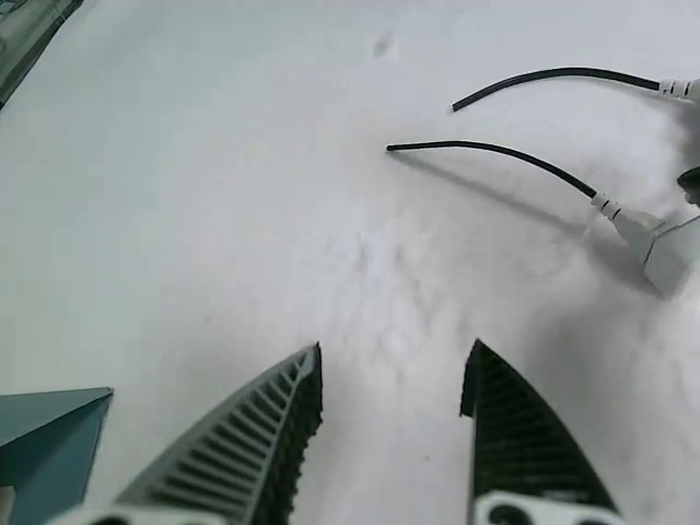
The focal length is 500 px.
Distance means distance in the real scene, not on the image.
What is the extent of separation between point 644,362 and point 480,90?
160 millimetres

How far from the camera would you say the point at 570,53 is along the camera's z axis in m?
0.272

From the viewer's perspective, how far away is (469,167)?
0.829ft

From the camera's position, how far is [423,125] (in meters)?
0.272

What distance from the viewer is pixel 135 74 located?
0.346 m

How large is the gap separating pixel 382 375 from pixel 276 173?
0.424 feet

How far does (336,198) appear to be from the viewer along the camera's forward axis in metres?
0.262

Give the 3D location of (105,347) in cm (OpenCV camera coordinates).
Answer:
(-11.7, 4.6, 25.0)

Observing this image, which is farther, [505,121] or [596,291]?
[505,121]

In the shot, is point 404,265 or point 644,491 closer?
point 644,491

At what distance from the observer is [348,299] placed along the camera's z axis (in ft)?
0.766

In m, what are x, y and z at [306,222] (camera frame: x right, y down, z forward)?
(-0.017, -0.018, 0.259)

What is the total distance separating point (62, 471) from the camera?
0.222 metres

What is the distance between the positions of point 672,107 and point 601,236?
81mm

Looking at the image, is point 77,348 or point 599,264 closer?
point 599,264

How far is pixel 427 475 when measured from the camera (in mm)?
192

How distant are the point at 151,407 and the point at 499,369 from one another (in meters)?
0.174
